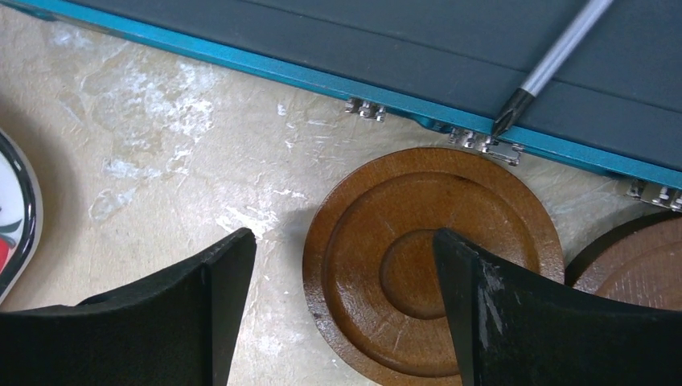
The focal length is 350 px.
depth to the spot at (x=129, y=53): 6.7in.
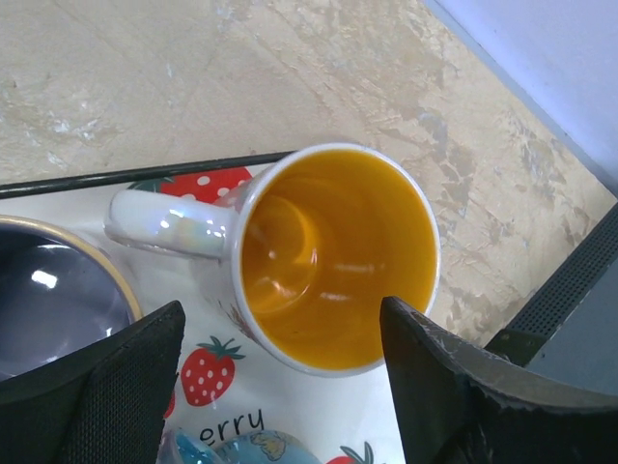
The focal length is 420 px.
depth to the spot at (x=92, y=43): 9.2in.
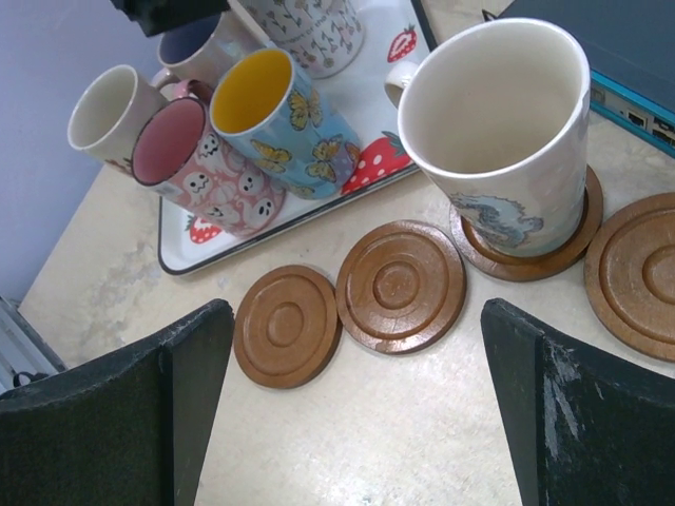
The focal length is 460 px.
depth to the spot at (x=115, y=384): 3.3in.
